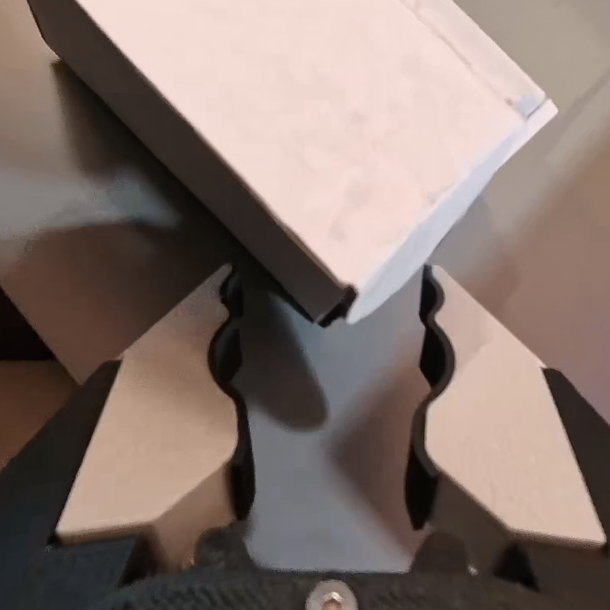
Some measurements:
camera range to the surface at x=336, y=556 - 147 mm
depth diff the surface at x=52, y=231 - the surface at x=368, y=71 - 101 mm
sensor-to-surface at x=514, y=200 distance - 201 mm
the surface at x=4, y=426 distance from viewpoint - 214 mm
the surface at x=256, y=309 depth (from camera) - 166 mm
